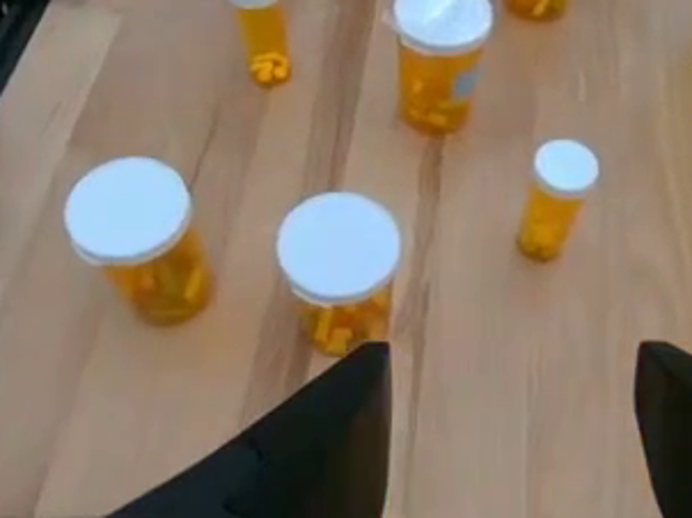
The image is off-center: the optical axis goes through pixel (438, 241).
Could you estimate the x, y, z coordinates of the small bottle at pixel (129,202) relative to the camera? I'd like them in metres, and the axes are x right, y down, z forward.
(-0.117, -0.015, 0.278)
